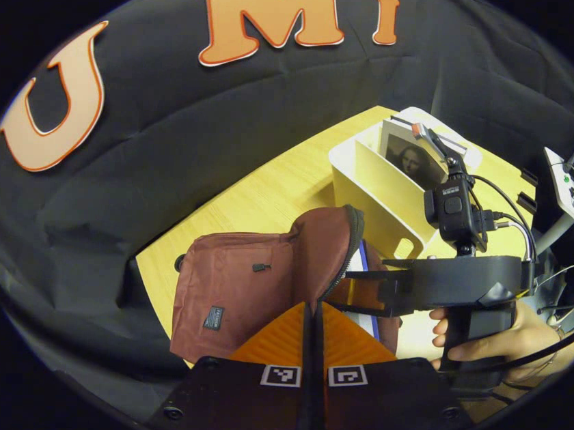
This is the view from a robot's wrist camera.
**Question:** Under 11 centimetres from the camera, the surface at x=359, y=356? Answer yes or no.
**Answer:** yes

**Question:** Which is further off, the surface at x=252, y=61 or the surface at x=182, y=166?
**Answer:** the surface at x=182, y=166

**Question:** The surface at x=421, y=98 further away than the surface at x=117, y=235? Answer yes or no.
**Answer:** yes

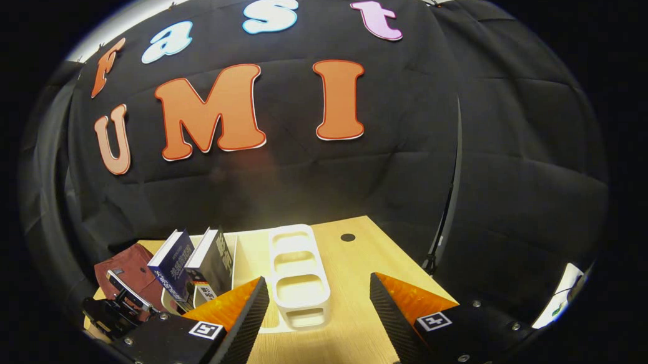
**Question:** Under 140 centimetres from the camera, the surface at x=446, y=69? Answer yes or no.
**Answer:** yes

**Question:** Which is further off, the surface at x=363, y=118 or the surface at x=444, y=176?
**Answer:** the surface at x=444, y=176

**Question:** The surface at x=202, y=169 further away than the surface at x=261, y=336? Answer yes or no.
**Answer:** yes

